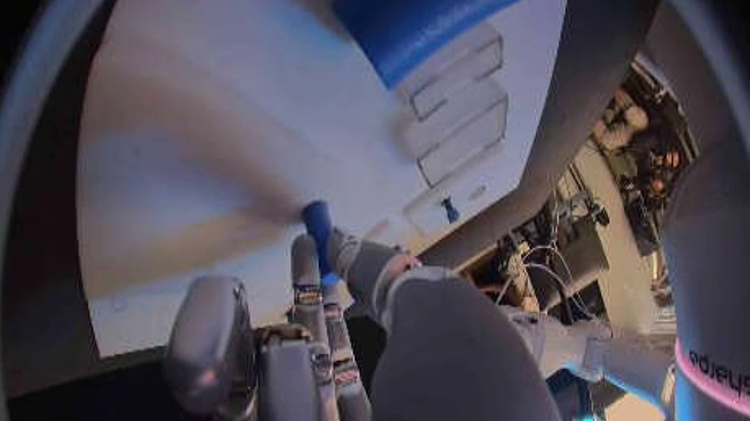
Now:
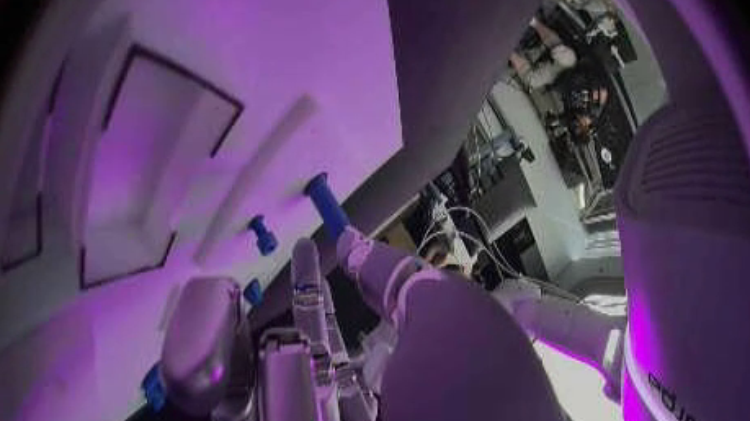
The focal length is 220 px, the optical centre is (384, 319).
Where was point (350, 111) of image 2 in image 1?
[508, 154]
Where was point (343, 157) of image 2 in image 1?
[492, 181]
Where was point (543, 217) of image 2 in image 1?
[614, 285]
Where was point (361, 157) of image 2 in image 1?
[498, 186]
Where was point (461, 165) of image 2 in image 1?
[546, 216]
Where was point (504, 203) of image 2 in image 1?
[578, 263]
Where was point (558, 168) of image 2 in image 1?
[631, 234]
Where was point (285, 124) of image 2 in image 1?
[487, 149]
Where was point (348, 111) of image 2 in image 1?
[508, 153]
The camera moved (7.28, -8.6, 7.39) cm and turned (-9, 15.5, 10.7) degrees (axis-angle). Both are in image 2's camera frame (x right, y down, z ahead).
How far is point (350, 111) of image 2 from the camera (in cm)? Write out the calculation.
In image 1: (508, 154)
Lens distortion: too large to triangulate
Depth by eye ≈ 11.5 cm
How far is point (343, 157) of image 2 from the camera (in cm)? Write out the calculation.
In image 1: (492, 181)
Lens distortion: too large to triangulate
Depth by eye ≈ 15.7 cm
